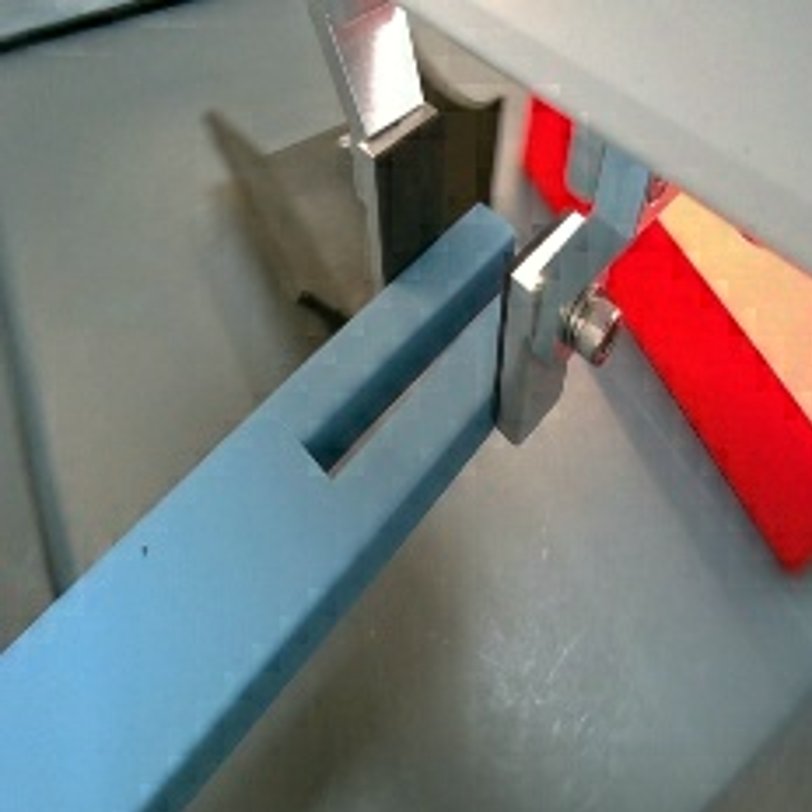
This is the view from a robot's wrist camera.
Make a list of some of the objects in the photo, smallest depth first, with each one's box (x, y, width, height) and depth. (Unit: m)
1. gray metal bracket: [497, 140, 154, 304]; 0.121 m
2. gray metal bracket: [210, 0, 290, 318]; 0.302 m

